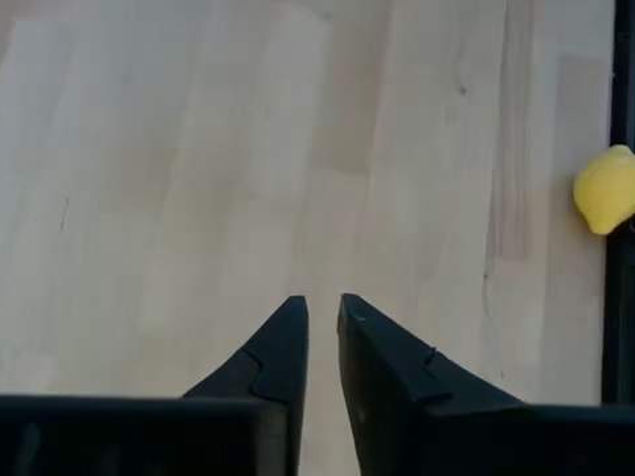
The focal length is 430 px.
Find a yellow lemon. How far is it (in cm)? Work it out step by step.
Location: (611, 187)
Opposite edges: (587, 166), (634, 213)
Apparent size = sqrt((634 - 587)**2 + (213 - 166)**2) = 66 px
Physical size ~ 4.4 cm
Distance = focal length * physical size / apparent size = 430 * 4.4 / 66 = 28.7 cm
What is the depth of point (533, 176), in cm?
32.5
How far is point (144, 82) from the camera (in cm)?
31.3
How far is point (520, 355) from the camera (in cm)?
30.0
